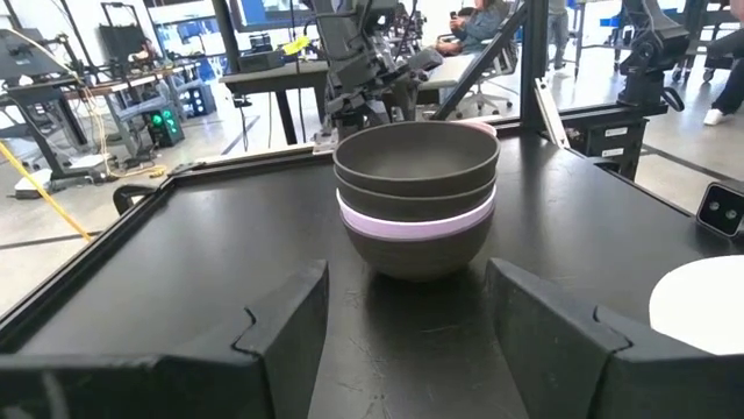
* **lateral move to align with the dark bowl at (420, 261):** 0.028 m right
* **the dark bowl at (420, 261) forward separation from the jaw tips along the gripper's pointing direction:** 0.191 m
* **approach-axis distance from the gripper tips to the black bowl at (386, 207):** 0.188 m
